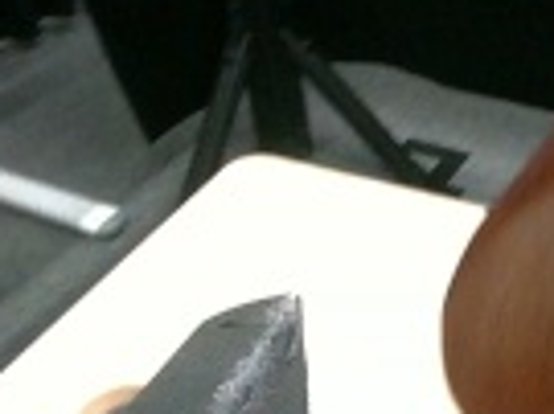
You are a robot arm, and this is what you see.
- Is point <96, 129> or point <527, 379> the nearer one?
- Point <527, 379>
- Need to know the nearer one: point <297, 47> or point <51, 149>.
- Point <297, 47>
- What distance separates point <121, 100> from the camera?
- Roughly 236 centimetres
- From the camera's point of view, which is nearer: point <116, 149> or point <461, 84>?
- Point <461, 84>
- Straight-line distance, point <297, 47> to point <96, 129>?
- Roughly 68 centimetres
